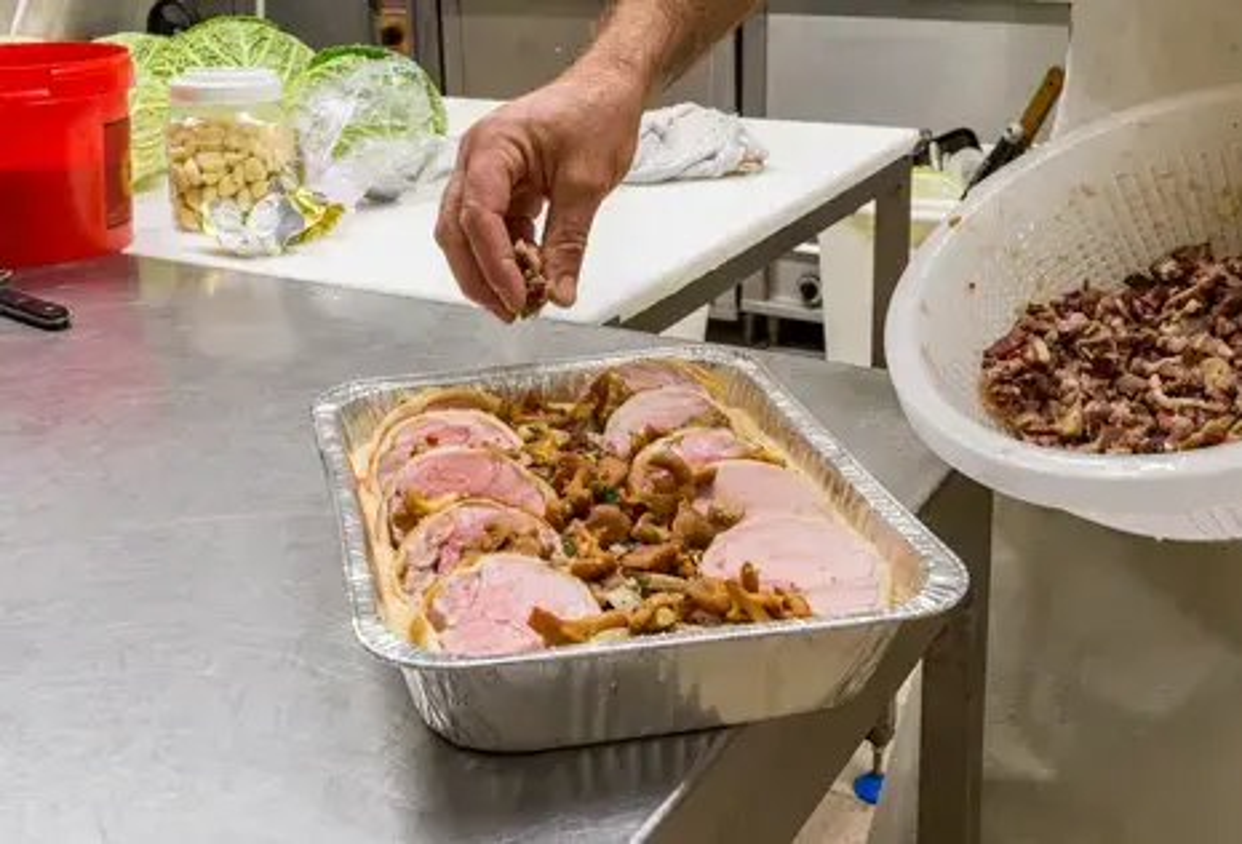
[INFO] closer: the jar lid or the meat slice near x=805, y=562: the meat slice
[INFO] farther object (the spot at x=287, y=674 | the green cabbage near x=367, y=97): the green cabbage near x=367, y=97
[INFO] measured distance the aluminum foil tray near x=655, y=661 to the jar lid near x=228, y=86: 0.86 m
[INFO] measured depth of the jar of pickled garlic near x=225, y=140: 1.94 m
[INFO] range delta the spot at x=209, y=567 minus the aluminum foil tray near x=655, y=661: 0.19 m
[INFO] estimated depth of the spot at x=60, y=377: 1.67 m
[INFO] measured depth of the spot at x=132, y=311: 1.81 m
